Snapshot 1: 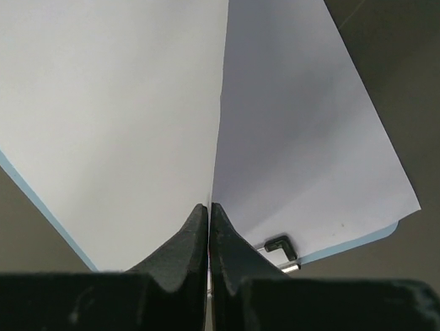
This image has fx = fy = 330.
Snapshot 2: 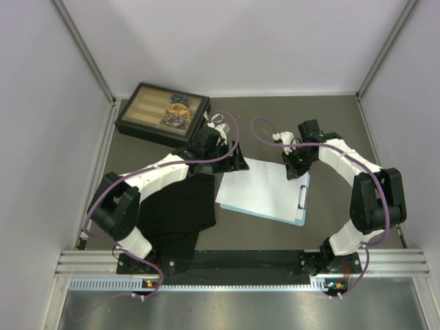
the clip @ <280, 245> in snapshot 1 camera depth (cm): 21.3
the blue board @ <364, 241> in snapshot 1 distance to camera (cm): 20.3
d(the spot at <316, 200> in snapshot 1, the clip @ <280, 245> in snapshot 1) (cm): 3.9
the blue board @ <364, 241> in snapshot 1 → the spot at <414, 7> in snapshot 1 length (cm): 13.0
